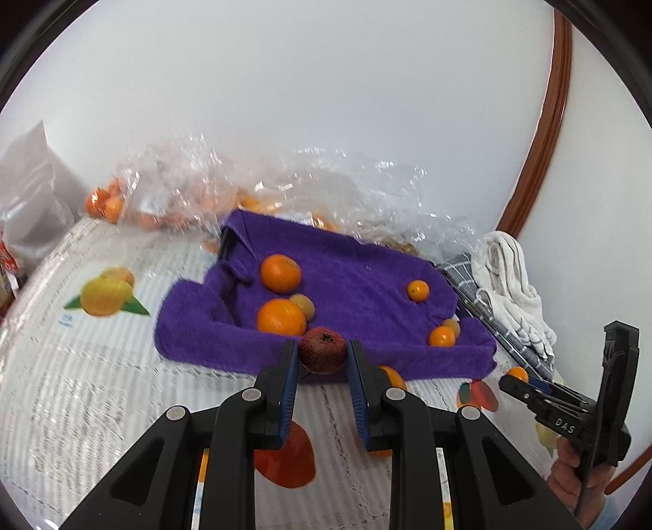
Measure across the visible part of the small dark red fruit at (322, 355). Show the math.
Actual size: about 2.3 cm
Edges: (322, 327), (322, 374)
Size in the image = 374 - 327 = 47 px
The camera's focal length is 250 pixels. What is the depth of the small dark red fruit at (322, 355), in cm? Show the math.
Depth = focal length * actual size / size in the image = 250 * 2.3 / 47 = 12.2 cm
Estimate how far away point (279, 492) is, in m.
0.107
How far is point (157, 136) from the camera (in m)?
0.289
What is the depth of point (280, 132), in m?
0.351
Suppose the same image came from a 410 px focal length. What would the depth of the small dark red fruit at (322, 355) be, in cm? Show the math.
Depth = focal length * actual size / size in the image = 410 * 2.3 / 47 = 20.1 cm
